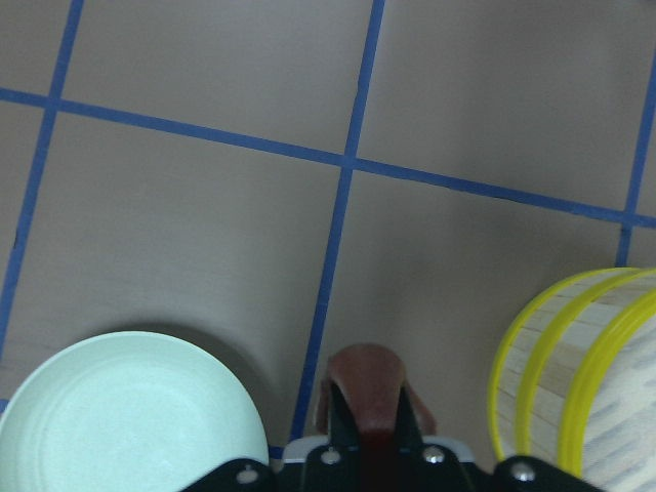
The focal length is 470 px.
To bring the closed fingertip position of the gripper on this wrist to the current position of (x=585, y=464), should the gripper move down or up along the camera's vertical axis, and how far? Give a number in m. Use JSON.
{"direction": "down", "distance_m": 0.083}

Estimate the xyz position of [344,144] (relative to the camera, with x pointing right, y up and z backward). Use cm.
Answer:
(1.0, 8.4, -39.4)

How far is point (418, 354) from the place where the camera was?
39.0 cm

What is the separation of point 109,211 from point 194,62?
0.140 m

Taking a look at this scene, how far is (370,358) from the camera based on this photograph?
6.01 inches

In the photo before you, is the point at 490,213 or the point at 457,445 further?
the point at 490,213

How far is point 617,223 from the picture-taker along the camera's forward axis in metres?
0.405

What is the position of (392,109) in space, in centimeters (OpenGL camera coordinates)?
(5.0, 11.4, -39.8)

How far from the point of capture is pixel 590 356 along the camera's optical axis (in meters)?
0.280

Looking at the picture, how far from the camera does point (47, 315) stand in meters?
0.372

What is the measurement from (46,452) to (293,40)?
382 mm

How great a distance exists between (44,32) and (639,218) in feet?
1.708

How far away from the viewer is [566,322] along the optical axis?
0.327m

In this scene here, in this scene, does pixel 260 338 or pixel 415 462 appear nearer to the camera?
pixel 415 462

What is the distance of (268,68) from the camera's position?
0.393 meters

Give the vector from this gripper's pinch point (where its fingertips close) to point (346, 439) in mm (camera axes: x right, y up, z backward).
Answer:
(-8, 7, 36)

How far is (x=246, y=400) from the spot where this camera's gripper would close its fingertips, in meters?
0.218

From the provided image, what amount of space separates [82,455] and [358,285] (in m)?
0.252

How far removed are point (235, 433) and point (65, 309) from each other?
16.6 centimetres

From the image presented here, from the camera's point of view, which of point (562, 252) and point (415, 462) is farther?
point (562, 252)

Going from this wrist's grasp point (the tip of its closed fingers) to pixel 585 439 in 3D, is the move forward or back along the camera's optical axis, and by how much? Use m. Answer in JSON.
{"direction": "forward", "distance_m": 0.145}

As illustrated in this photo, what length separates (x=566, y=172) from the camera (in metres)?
0.405

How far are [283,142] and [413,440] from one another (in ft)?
1.003

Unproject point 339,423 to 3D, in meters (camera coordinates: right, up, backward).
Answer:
(0.002, -0.050, -0.134)

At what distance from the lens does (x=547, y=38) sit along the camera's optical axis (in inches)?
16.12
